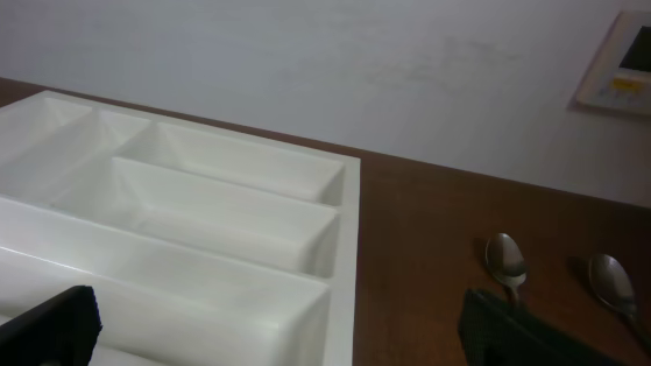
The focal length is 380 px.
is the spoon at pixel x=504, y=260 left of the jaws No
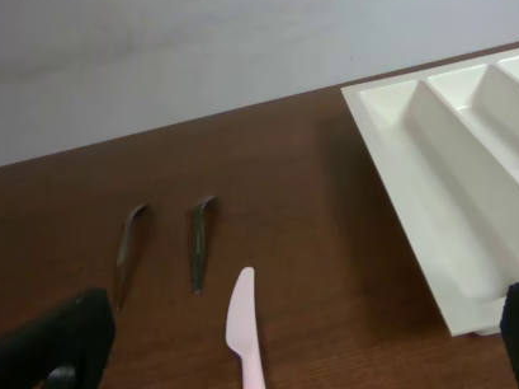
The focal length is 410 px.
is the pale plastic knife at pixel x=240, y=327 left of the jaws Yes
